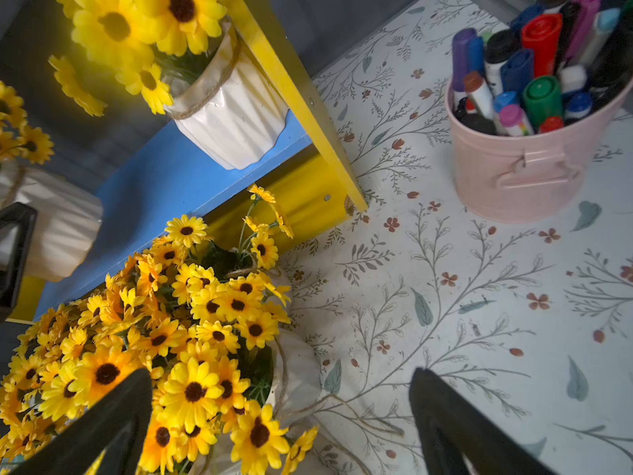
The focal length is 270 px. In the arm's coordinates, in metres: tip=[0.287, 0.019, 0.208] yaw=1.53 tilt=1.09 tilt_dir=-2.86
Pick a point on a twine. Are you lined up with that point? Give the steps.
Twine: pixel (176, 116)
Spot straight below the gripper: (403, 396)
Error right in the image ≈ -0.093 m
Error up in the image ≈ 0.180 m
Image right, in the arm's axes = (cos(yaw), sin(yaw)) = (cos(1.53), sin(1.53)) = (0.041, 0.999)
Image up, in the arm's axes = (-sin(yaw), cos(yaw)) = (-0.999, 0.041)
Move = error right * image right + error up * image up = -0.093 * (0.041, 0.999) + 0.180 * (-0.999, 0.041) = (-0.184, -0.086) m
New position = tip + move = (0.287, 0.019) + (-0.184, -0.086) = (0.103, -0.067) m
Length of the move = sqrt((-0.184)^2 + (-0.086)^2) = 0.203 m
Lined up (within 0.02 m)? 0.203 >= 0.02, so no
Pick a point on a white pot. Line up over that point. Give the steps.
White pot: pixel (237, 124)
Spot straight below the gripper: (403, 396)
Error right in the image ≈ -0.055 m
Error up in the image ≈ 0.178 m
Image right, in the arm's axes = (cos(yaw), sin(yaw)) = (cos(1.53), sin(1.53)) = (0.041, 0.999)
Image up, in the arm's axes = (-sin(yaw), cos(yaw)) = (-0.999, 0.041)
Move = error right * image right + error up * image up = -0.055 * (0.041, 0.999) + 0.178 * (-0.999, 0.041) = (-0.180, -0.048) m
New position = tip + move = (0.287, 0.019) + (-0.180, -0.048) = (0.107, -0.029) m
Length of the move = sqrt((-0.180)^2 + (-0.048)^2) = 0.186 m
Lined up to begin with (within 0.02 m)? 0.186 >= 0.02, so no
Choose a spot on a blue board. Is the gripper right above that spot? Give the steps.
Blue board: pixel (171, 182)
Spot straight below the gripper: (403, 396)
Error right in the image ≈ -0.201 m
Error up in the image ≈ 0.215 m
Image right, in the arm's axes = (cos(yaw), sin(yaw)) = (cos(1.53), sin(1.53)) = (0.041, 0.999)
Image up, in the arm's axes = (-sin(yaw), cos(yaw)) = (-0.999, 0.041)
Move = error right * image right + error up * image up = -0.201 * (0.041, 0.999) + 0.215 * (-0.999, 0.041) = (-0.223, -0.192) m
New position = tip + move = (0.287, 0.019) + (-0.223, -0.192) = (0.064, -0.173) m
Length of the move = sqrt((-0.223)^2 + (-0.192)^2) = 0.294 m
Lined up (within 0.02 m)? 0.294 >= 0.02, so no
